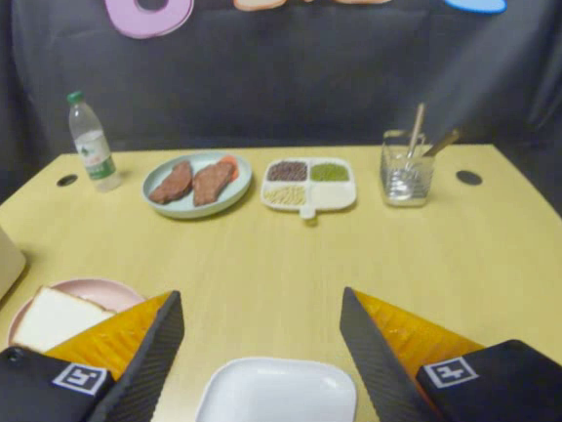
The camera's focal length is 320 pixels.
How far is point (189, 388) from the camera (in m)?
0.253
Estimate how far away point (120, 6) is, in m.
0.620
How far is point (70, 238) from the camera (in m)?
0.480
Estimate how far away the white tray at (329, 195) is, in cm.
55.9
